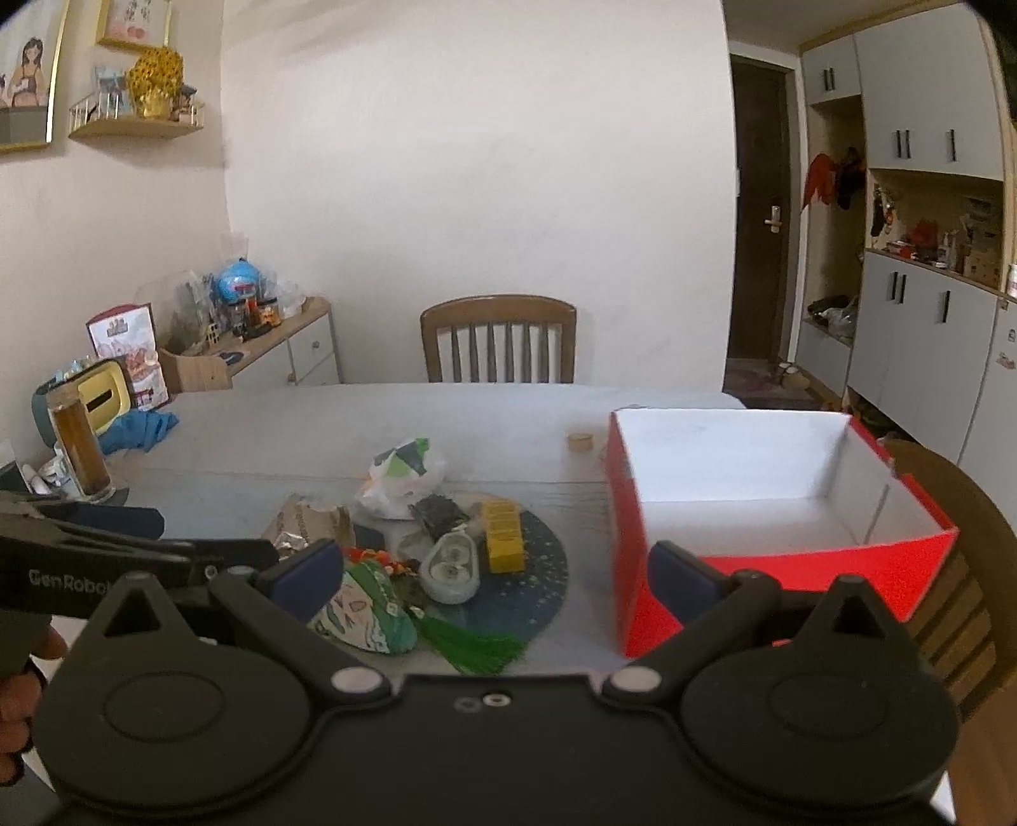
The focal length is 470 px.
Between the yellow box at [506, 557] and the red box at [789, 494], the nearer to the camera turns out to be the yellow box.
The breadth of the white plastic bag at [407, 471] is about 6.8 cm.
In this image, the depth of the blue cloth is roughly 67.7 cm.
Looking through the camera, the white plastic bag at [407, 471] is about 49.8 cm away.
